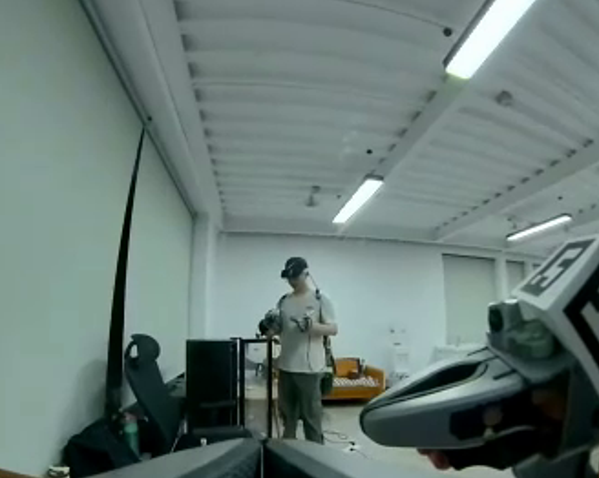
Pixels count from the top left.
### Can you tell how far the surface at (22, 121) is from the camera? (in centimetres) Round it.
67 centimetres.

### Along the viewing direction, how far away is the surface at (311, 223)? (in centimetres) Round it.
460 centimetres.

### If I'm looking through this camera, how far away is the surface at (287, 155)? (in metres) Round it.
2.96 metres.

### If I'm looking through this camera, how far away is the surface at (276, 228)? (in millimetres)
4474 millimetres.

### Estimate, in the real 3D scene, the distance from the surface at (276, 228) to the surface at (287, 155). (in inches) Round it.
67 inches.

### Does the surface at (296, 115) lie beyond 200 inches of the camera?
No.

